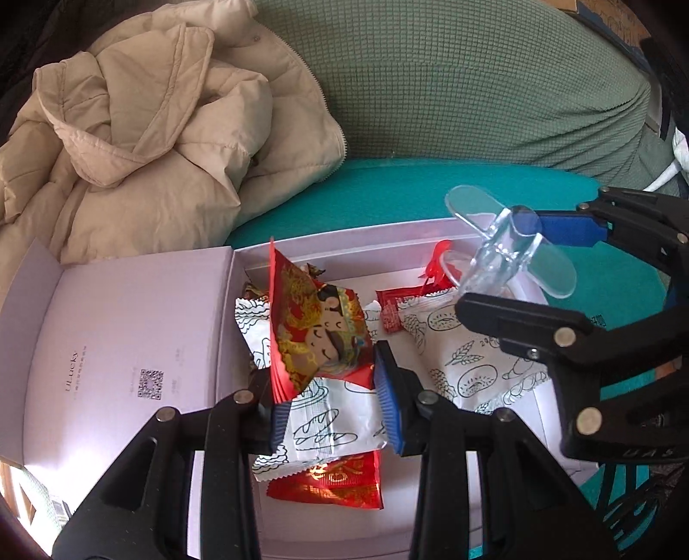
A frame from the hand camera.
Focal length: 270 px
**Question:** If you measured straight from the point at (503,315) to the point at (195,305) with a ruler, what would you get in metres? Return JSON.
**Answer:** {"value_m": 0.173}

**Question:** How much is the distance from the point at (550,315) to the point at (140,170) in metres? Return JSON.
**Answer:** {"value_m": 0.318}

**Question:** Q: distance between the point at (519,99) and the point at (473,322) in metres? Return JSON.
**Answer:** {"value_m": 0.410}

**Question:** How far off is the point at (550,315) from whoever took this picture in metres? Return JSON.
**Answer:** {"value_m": 0.063}

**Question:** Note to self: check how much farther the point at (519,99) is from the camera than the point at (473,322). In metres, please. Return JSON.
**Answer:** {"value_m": 0.173}

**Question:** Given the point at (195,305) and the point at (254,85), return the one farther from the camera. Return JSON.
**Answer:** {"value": "point at (254,85)"}

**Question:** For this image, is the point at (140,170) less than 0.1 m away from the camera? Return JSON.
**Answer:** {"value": false}

